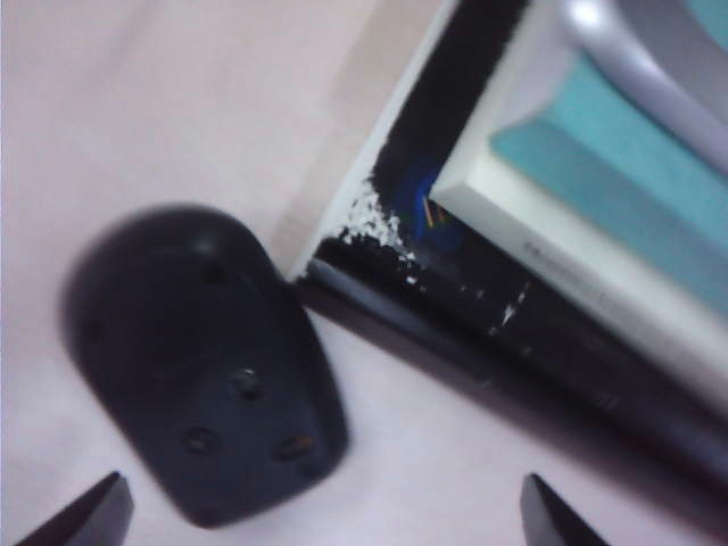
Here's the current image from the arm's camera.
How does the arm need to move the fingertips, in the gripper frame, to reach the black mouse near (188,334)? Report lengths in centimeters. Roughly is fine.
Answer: left 4, up 0 and forward 4
